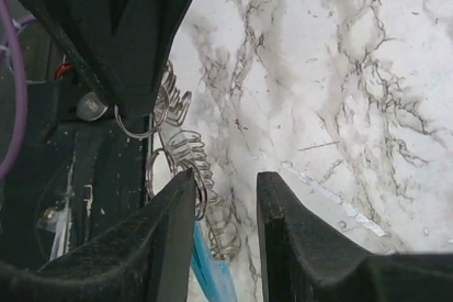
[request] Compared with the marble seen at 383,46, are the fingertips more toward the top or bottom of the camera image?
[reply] Bottom.
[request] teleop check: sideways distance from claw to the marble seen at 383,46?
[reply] Right: 13.1cm.
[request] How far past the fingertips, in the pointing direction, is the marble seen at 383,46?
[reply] 21.0cm.
